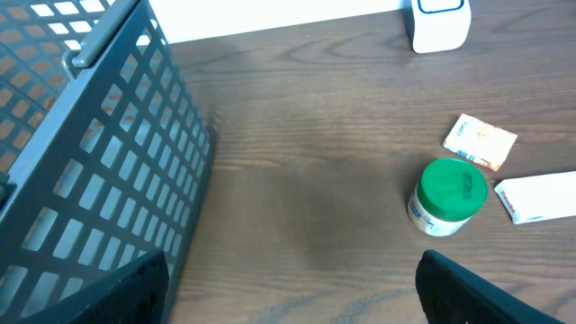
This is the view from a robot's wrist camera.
The camera depth at the green-lidded jar is 30.3 cm.
In camera coordinates, the long white package at (536, 197) has a depth of 34.5 cm.
For the green-lidded jar, the width is 6.3 cm.
Lengthwise, the green-lidded jar comes in at around 9.6 cm.
